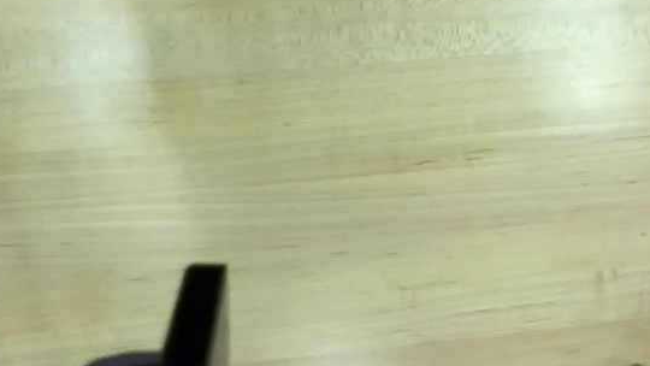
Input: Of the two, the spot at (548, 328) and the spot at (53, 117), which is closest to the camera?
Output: The spot at (53, 117)
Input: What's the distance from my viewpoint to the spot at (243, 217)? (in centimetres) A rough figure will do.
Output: 38 centimetres
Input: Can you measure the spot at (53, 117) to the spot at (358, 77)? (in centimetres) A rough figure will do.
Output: 13 centimetres
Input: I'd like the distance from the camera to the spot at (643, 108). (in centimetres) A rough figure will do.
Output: 40 centimetres
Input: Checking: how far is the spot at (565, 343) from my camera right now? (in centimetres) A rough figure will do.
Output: 42 centimetres
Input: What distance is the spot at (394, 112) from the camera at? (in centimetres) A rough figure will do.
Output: 38 centimetres
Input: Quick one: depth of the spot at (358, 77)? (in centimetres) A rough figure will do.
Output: 37 centimetres
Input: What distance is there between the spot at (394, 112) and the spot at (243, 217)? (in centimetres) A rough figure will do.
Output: 8 centimetres
